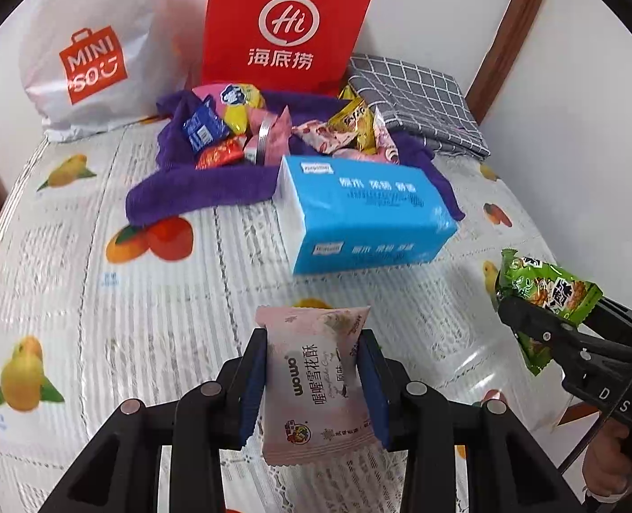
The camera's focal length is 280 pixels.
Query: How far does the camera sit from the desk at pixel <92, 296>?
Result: about 16.1 cm
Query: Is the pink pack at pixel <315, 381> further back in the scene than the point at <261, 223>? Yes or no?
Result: no
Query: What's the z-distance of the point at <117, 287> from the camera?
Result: about 17.3 cm
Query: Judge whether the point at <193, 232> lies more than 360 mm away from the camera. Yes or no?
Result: no
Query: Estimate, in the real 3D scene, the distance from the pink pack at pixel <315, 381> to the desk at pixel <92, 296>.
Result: about 18.6 cm
